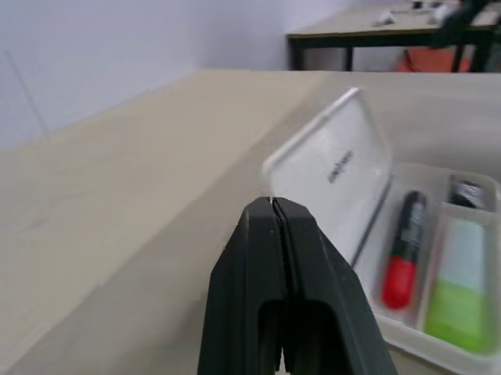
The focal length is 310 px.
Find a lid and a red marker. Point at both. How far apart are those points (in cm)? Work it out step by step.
Lid: pixel (331, 168), depth ~ 21.9 cm
Red marker: pixel (402, 267), depth ~ 19.9 cm
Difference across the image ~ 7.8 cm
Depth difference = 21.9 - 19.9 = 2.0 cm
Total distance = sqrt(difference across the image**2 + depth difference**2) = sqrt(7.8**2 + 2.0**2) = 8.1 cm
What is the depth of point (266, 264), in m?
0.063
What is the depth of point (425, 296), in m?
0.187
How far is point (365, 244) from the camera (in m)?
0.224
